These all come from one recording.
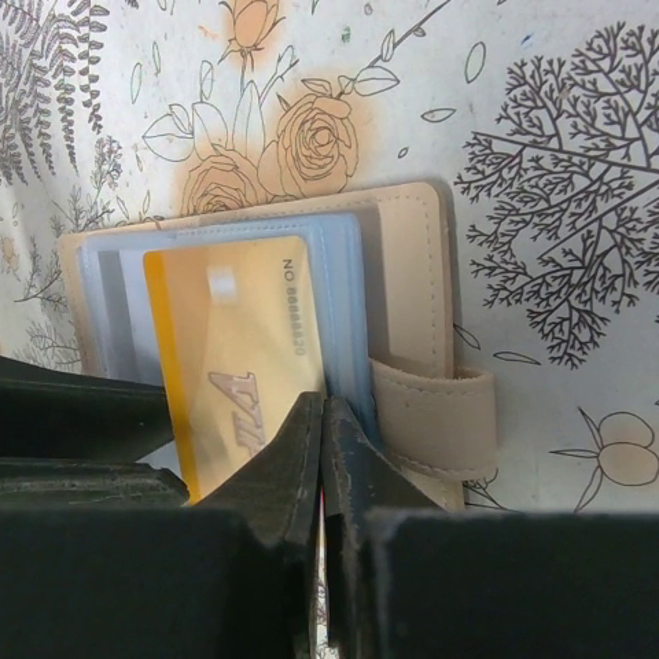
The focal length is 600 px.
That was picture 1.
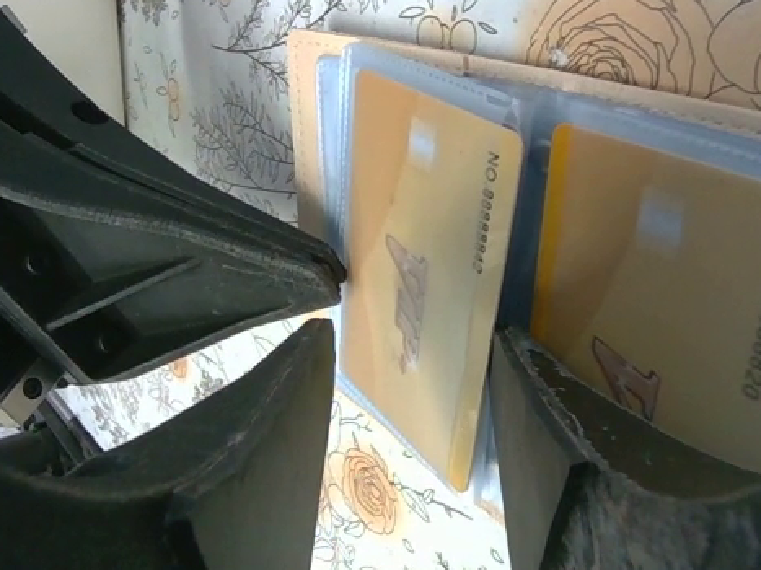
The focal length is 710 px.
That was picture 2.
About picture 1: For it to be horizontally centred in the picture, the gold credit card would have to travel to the right.
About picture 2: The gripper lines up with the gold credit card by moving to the right.
